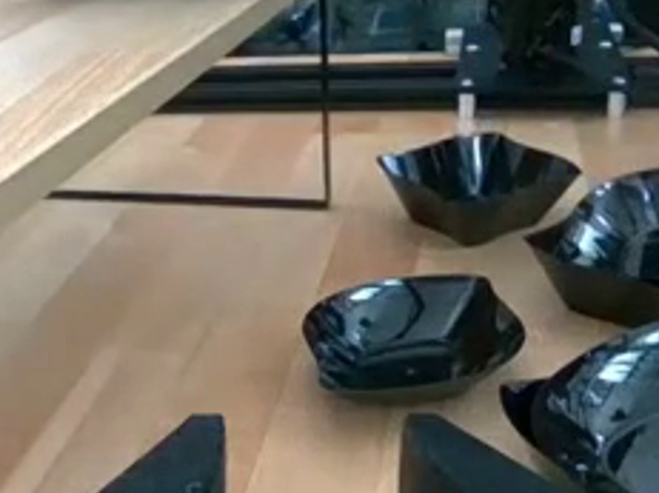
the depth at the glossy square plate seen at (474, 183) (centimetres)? Depth: 51 cm.
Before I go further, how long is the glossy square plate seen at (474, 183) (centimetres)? I'd put the glossy square plate seen at (474, 183) at 9 cm.
